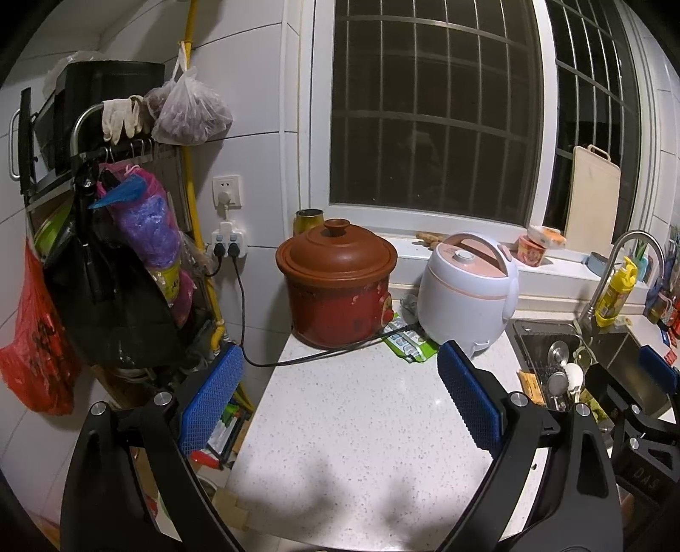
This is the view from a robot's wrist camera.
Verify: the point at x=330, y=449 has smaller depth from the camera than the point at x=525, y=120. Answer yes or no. Yes.
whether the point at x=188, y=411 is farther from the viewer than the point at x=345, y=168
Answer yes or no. No.
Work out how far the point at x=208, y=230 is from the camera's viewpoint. 691 mm.
